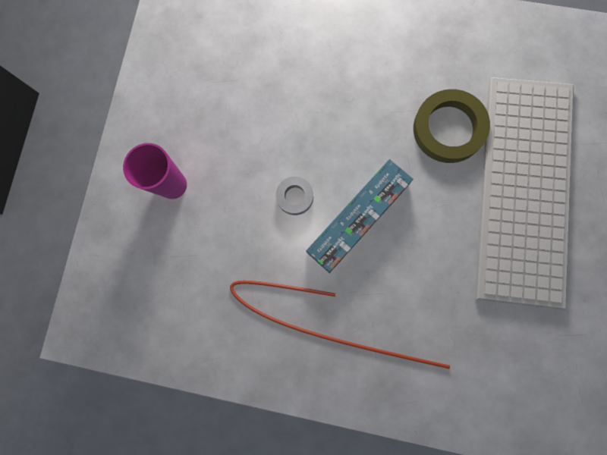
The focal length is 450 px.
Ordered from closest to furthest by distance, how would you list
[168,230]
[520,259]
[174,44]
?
[520,259] < [168,230] < [174,44]

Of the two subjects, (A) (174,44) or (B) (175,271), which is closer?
(B) (175,271)

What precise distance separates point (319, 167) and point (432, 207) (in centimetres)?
19.2

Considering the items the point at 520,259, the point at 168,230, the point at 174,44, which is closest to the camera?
the point at 520,259

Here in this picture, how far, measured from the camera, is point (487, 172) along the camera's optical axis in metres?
0.705

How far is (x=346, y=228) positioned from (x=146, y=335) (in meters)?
0.354

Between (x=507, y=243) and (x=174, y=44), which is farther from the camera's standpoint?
(x=174, y=44)

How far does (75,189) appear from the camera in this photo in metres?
1.545

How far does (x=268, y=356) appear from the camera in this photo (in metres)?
0.692

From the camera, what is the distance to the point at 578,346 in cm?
67.1

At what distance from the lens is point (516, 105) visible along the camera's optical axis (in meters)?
0.719

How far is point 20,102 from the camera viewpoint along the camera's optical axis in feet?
4.995

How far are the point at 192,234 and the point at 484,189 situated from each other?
0.468 meters

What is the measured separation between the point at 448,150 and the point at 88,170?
129.1 centimetres

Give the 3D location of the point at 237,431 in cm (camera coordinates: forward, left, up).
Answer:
(139.6, 20.6, -63.3)

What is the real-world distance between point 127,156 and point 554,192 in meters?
0.638

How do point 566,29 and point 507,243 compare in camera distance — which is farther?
point 566,29

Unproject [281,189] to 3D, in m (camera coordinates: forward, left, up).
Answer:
(0.713, 0.035, 0.061)

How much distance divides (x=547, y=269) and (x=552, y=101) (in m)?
0.266

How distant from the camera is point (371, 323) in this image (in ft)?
2.271

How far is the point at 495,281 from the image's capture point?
2.216 feet

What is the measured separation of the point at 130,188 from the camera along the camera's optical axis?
746 millimetres

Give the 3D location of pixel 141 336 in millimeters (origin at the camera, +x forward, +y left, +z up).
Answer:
(708, 254, -171)
